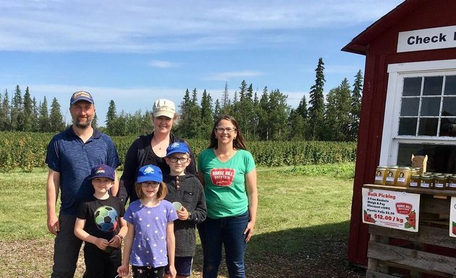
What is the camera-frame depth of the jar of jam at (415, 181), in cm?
421.5
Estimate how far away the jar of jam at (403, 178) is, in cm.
430.5
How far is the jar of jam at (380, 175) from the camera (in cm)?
454.3
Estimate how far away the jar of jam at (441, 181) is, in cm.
405.5
